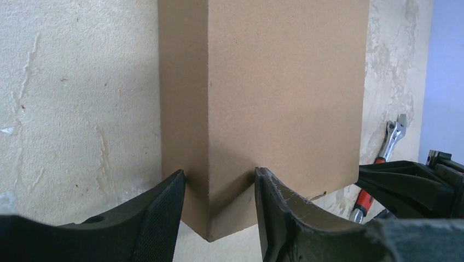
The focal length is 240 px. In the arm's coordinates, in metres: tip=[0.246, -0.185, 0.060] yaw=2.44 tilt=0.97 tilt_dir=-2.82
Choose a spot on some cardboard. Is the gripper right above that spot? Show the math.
Cardboard: at (261, 58)
Going straight down, the gripper lands at: (223, 171)
Offset right in the picture ~ 0.018 m
Offset up in the picture ~ 0.070 m
Picture right, in the arm's axes = (cos(yaw), sin(yaw)) = (cos(2.44), sin(2.44)) = (-0.764, 0.645)
Picture up, in the arm's axes = (-sin(yaw), cos(yaw)) = (-0.645, -0.764)
Move = offset right * picture right + offset up * picture up = 0.018 * (-0.764, 0.645) + 0.070 * (-0.645, -0.764) = (-0.059, -0.042) m
New position = tip + move = (0.246, -0.185) + (-0.059, -0.042) = (0.187, -0.227) m
Length of the move = sqrt((-0.059)**2 + (-0.042)**2) = 0.072 m
Lined up (within 0.02 m)? 0.072 >= 0.02, so no
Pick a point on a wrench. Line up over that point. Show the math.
Wrench: at (395, 133)
Going straight down, the gripper lands at: (223, 171)
Offset right in the picture ~ 0.427 m
Offset up in the picture ~ 0.007 m
Picture right, in the arm's axes = (cos(yaw), sin(yaw)) = (cos(2.44), sin(2.44)) = (-0.764, 0.645)
Picture up, in the arm's axes = (-sin(yaw), cos(yaw)) = (-0.645, -0.764)
Move = offset right * picture right + offset up * picture up = 0.427 * (-0.764, 0.645) + 0.007 * (-0.645, -0.764) = (-0.331, 0.270) m
New position = tip + move = (0.246, -0.185) + (-0.331, 0.270) = (-0.085, 0.085) m
Length of the move = sqrt((-0.331)**2 + 0.270**2) = 0.427 m
Lined up before the move (within 0.02 m)? 0.427 >= 0.02, so no
